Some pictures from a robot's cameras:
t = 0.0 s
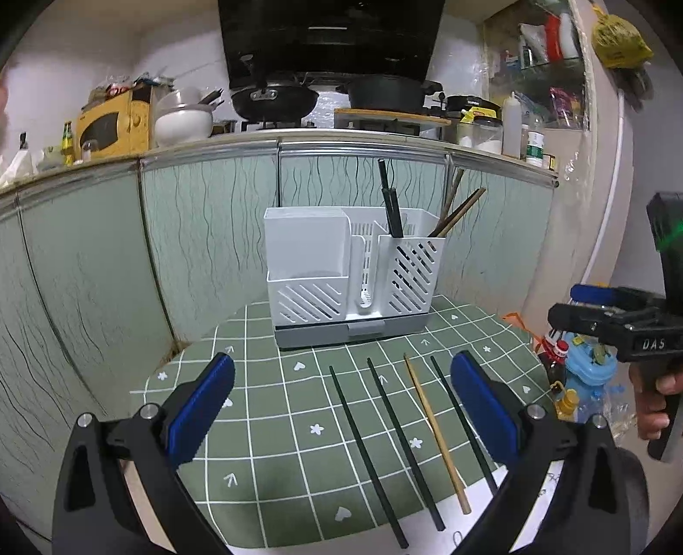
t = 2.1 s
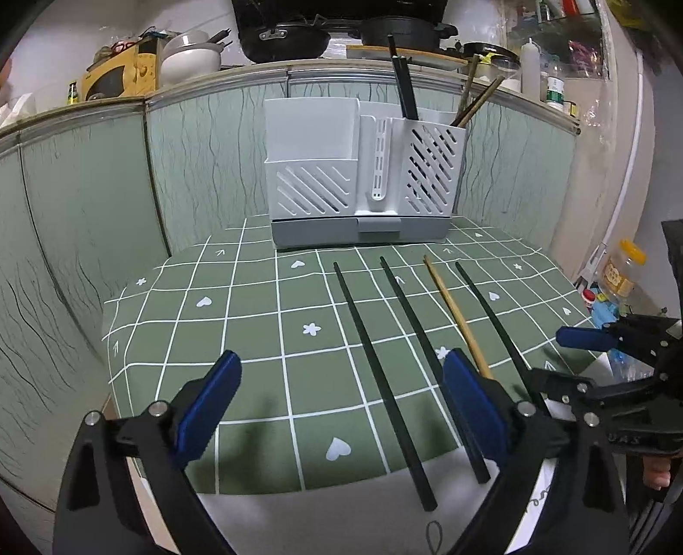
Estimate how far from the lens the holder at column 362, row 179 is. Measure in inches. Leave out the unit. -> 11.7
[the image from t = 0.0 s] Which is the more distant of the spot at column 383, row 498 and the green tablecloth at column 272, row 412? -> green tablecloth at column 272, row 412
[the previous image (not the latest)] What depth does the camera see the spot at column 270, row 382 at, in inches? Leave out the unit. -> 12.2
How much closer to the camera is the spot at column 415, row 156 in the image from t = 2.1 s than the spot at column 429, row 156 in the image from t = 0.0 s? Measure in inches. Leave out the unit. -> 13.8
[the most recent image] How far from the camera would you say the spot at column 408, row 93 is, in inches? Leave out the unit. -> 8.8
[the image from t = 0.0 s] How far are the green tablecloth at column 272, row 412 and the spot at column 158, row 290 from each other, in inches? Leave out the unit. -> 29.6
